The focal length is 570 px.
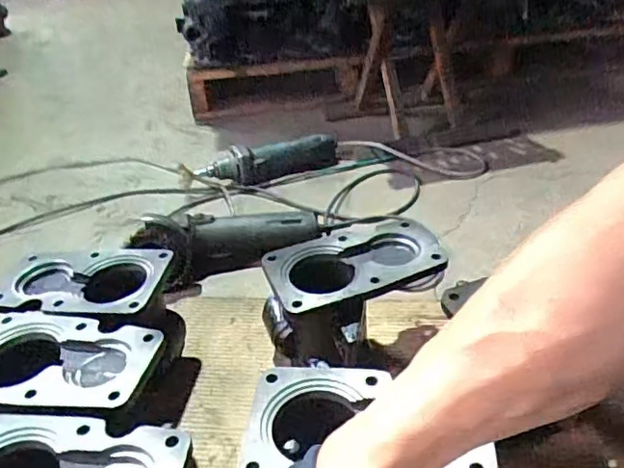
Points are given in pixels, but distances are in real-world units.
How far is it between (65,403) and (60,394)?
1.2 cm

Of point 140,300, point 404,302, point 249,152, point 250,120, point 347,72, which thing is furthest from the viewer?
point 250,120

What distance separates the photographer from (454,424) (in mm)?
290

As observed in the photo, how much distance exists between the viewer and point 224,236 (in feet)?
2.74

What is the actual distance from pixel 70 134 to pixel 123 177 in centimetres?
46.8

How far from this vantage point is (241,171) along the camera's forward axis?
101.1 cm

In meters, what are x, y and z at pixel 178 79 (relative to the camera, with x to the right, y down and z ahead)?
(-0.345, -0.400, 1.482)

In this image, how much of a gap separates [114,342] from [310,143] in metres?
0.59

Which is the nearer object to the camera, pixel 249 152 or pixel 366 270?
pixel 366 270

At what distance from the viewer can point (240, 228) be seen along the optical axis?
2.753ft

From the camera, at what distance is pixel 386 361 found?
657 millimetres

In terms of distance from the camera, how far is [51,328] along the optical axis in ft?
1.88

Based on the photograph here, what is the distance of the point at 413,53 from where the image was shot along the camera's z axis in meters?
1.19

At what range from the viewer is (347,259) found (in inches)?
25.13

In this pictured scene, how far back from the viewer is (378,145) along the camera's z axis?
3.515 ft

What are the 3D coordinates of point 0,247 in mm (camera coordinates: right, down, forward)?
(-518, 22, 953)

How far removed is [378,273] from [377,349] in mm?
129

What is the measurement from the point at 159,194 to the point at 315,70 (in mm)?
460

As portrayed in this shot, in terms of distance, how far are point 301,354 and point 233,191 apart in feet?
1.52

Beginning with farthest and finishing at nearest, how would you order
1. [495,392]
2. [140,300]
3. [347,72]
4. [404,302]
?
[347,72]
[404,302]
[140,300]
[495,392]

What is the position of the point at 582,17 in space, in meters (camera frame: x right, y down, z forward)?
(0.660, -0.529, 1.401)

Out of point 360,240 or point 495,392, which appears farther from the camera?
point 360,240

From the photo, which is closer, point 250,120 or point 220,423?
point 220,423
